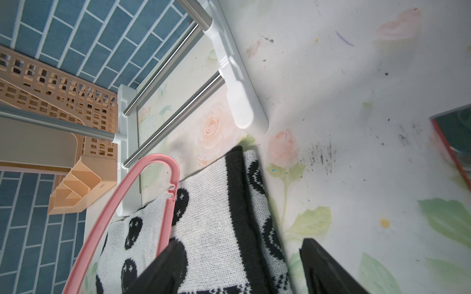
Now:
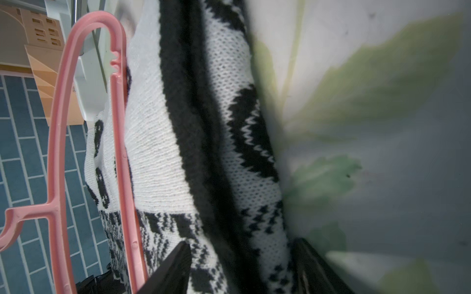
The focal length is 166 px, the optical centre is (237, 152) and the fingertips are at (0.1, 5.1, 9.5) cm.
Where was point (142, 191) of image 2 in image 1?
[199, 274]
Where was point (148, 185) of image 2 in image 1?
[207, 269]
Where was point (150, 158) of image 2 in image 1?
[213, 251]
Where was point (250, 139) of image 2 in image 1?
[272, 241]
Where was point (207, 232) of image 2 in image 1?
[255, 292]
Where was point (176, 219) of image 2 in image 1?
[228, 290]
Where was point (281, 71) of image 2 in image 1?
[280, 209]
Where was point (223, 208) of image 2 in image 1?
[266, 276]
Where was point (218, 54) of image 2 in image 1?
[257, 203]
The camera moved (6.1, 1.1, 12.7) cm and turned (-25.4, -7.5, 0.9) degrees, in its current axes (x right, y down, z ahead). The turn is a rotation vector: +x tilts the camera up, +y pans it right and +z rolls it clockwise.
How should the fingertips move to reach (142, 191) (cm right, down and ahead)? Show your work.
Match in image 1: (199, 274)
Lens distortion: small
With the camera's turn undone = (199, 274) rotated by (25.4, 7.5, -0.9) degrees = (227, 183)
Shift in x = 227 - 142 = 85 px
Pixels from centre = 227 - 237 = -10 px
Depth = (focal length * move right - pixels from centre * move ahead) / shift = (166 * 6.1 - (-10) * 12.7) / 85 = (1012.6 - (-127)) / 85 = 1139.6 / 85 = 13.4 cm
Right of the camera ≈ -7.8 cm
Down from the camera ≈ 3.0 cm
From the fingertips = (right, down, depth) - fingertips = (-7.8, 3.0, 13.4) - (0.1, 5.1, 9.5) = (-7.9, -2.1, 3.9) cm
Between the fingers? no
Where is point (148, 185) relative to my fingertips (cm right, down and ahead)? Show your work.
Match in image 1: (207, 269)
Lens distortion: small
With the camera's turn undone = (207, 269) rotated by (25.4, 7.5, -0.9) degrees = (234, 180)
Shift in x = 234 - 148 = 86 px
Pixels from centre = 234 - 237 = -3 px
Depth = (focal length * move right - pixels from centre * move ahead) / shift = (166 * 6.1 - (-3) * 12.7) / 86 = (1012.6 - (-38.1)) / 86 = 1050.7 / 86 = 12.2 cm
Right of the camera = (x - centre x) * depth / focal length = (148 - 237) * 12.2 / 166 = -6.5 cm
Down from the camera = (y - centre y) * depth / focal length = (185 - 152) * 12.2 / 166 = 2.4 cm
From the fingertips = (right, down, depth) - fingertips = (-6.5, 2.4, 12.2) - (0.1, 5.1, 9.5) = (-6.6, -2.7, 2.7) cm
Between the fingers? no
